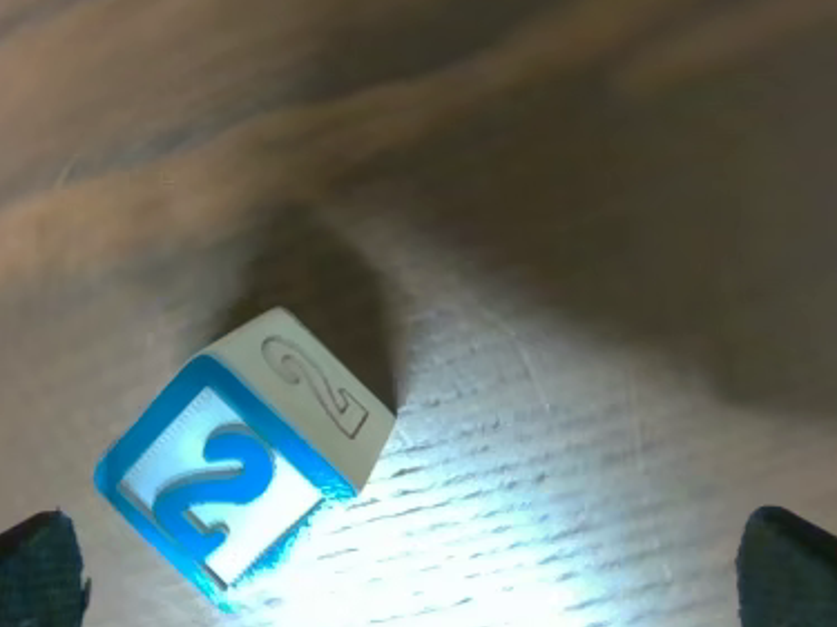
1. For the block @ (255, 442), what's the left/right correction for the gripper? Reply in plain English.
For the block @ (255, 442): 0.019 metres to the left.
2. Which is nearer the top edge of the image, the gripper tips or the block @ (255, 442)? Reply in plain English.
The block @ (255, 442) is closer to the top edge than the gripper tips.
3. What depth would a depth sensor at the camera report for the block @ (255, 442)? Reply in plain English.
Around 0.097 metres.
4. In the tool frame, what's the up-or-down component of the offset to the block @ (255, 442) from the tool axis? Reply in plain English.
About 0.014 metres up.
